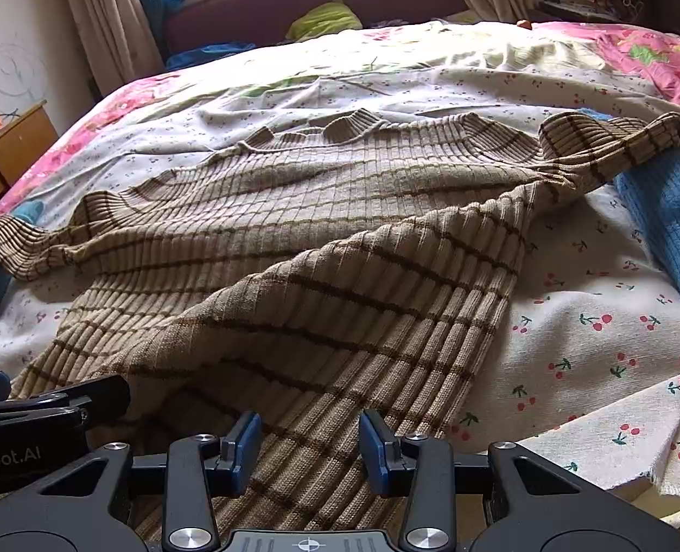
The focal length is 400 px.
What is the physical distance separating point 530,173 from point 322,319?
0.196m

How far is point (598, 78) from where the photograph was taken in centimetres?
48.5

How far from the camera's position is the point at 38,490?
53 millimetres

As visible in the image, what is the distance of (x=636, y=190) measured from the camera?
0.791 feet

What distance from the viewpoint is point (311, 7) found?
178.8 centimetres

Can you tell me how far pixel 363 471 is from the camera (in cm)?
15.4

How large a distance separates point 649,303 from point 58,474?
264 millimetres

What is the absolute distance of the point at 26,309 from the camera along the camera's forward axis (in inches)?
12.69

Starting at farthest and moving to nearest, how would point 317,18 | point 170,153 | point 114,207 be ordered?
1. point 317,18
2. point 170,153
3. point 114,207

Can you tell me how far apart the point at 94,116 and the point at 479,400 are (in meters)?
1.334

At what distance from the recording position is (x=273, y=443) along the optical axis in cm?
16.8

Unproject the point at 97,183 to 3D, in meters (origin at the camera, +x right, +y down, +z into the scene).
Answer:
(-0.338, -0.142, 0.492)

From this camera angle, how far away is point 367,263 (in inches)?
8.22

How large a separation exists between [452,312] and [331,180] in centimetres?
18.8

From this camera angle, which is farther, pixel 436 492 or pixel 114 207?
pixel 114 207

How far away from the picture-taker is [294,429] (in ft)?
0.561

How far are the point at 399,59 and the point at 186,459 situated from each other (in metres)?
0.750

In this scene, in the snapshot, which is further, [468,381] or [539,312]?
[539,312]

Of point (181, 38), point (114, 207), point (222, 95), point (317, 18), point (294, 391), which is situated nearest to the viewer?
point (294, 391)

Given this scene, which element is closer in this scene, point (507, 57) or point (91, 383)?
point (91, 383)

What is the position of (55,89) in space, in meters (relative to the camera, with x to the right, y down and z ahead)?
(-1.602, -1.149, 1.740)

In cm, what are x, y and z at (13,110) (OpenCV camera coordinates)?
(-166.7, -94.2, 148.2)

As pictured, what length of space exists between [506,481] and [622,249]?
26.0 cm
